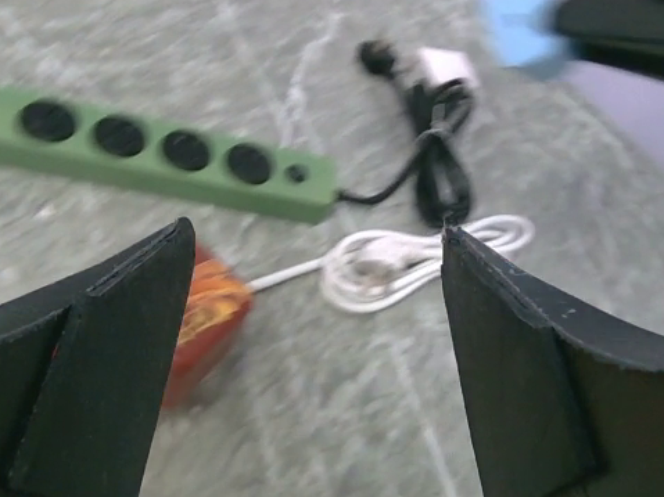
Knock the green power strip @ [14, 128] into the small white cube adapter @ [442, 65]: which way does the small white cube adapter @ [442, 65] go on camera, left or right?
right

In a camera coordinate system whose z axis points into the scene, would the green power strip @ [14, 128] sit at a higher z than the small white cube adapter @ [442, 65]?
no

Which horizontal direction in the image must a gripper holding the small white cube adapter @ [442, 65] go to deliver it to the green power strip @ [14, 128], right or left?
left

